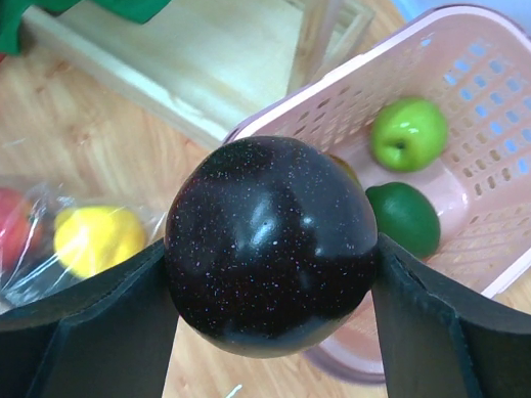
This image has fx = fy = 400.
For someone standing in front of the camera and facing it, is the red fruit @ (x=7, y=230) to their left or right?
Right
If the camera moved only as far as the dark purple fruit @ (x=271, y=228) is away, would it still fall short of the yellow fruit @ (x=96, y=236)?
Yes
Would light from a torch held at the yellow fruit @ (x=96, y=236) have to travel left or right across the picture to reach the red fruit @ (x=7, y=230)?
Left
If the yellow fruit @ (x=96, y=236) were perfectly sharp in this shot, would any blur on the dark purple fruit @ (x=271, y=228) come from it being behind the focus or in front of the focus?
In front of the focus
